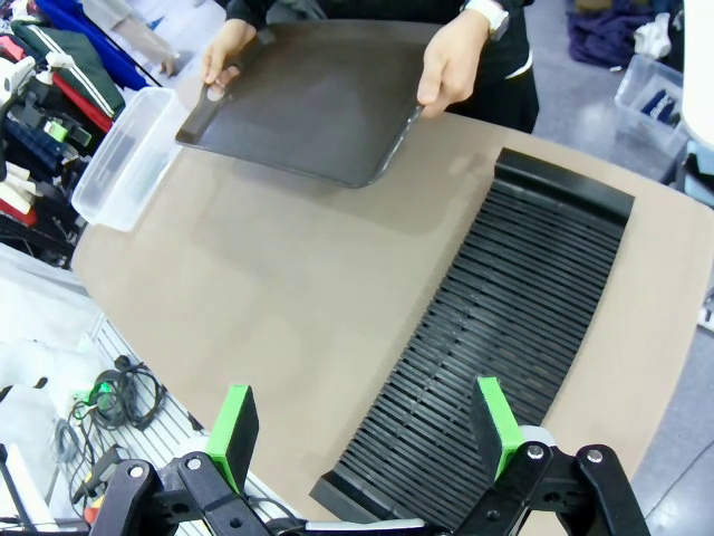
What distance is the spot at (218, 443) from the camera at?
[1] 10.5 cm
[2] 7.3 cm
[1] 10.5 cm
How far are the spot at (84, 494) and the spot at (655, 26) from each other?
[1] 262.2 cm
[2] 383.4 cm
[1] 262.2 cm
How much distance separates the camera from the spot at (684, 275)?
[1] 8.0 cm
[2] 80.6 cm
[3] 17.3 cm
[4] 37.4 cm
[4] 37.4 cm
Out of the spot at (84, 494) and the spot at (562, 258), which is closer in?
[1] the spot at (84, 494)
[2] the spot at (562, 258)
[2] the spot at (562, 258)
